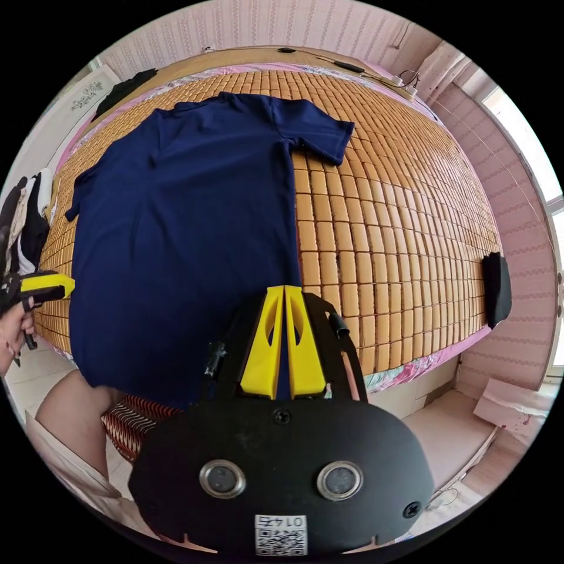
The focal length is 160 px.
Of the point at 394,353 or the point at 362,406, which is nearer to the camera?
the point at 362,406

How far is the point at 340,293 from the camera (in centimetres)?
18.9

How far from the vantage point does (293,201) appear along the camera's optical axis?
0.18 meters

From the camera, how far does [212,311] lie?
0.568ft

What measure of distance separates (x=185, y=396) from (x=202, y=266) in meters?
0.17

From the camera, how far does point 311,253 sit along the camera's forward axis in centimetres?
18.8

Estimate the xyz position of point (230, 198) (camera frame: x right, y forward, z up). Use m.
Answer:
(-0.066, 0.182, 0.111)

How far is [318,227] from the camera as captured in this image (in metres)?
0.19

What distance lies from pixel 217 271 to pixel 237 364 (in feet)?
0.44

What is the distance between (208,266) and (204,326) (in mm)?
68

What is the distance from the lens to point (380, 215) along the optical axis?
20.0cm

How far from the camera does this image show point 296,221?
0.19 metres

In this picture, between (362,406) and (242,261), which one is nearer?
(362,406)

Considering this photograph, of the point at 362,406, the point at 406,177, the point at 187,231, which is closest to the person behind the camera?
the point at 362,406

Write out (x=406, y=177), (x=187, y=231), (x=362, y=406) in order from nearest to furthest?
(x=362, y=406)
(x=187, y=231)
(x=406, y=177)

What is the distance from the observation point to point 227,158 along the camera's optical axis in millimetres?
188

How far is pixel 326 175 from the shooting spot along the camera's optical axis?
199mm

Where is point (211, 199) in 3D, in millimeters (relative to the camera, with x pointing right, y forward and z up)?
(-91, 181, 111)

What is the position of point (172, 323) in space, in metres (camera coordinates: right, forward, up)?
(-0.133, 0.169, -0.043)

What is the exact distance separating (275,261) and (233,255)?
0.155ft

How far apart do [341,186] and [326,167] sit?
3.8 centimetres

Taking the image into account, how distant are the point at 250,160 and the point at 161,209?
0.14m

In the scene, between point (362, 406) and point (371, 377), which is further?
point (371, 377)
